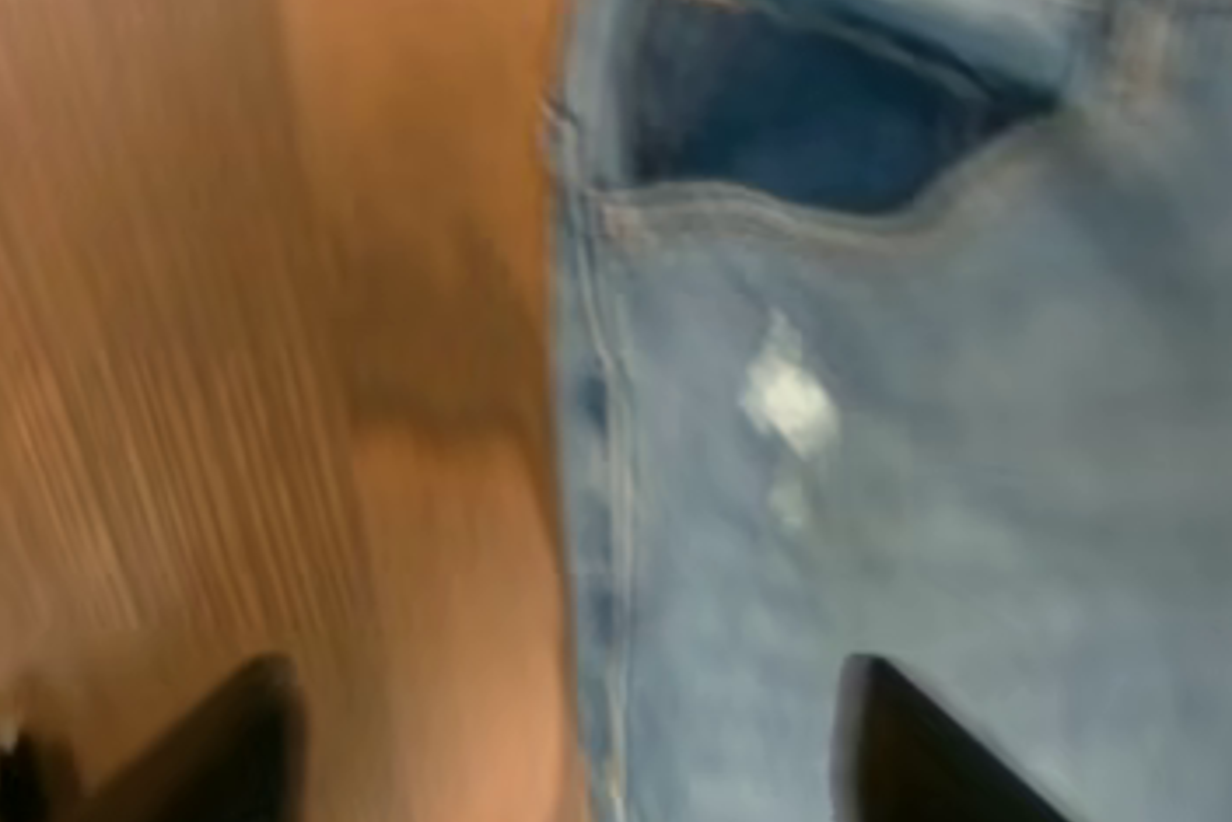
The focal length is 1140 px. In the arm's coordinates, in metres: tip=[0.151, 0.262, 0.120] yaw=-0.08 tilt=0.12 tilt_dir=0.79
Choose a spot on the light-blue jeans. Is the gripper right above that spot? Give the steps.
Light-blue jeans: at (1139, 379)
Where the gripper would land: (520, 238)
Gap right in the picture ~ 0.133 m
Gap up in the picture ~ -0.034 m
Picture right, in the arm's axes = (cos(yaw), sin(yaw)) = (cos(-0.08), sin(-0.08)) = (0.997, -0.080)
Picture up, in the arm's axes = (-sin(yaw), cos(yaw)) = (0.080, 0.997)
Move = gap right * picture right + gap up * picture up = 0.133 * (0.997, -0.080) + (-0.034) * (0.080, 0.997) = (0.130, -0.045) m
Target = tip + move = (0.151, 0.262) + (0.130, -0.045) = (0.281, 0.217) m
Length of the move = sqrt(0.130**2 + (-0.045)**2) = 0.138 m
Lined up (within 0.02 m)? 0.138 >= 0.02, so no
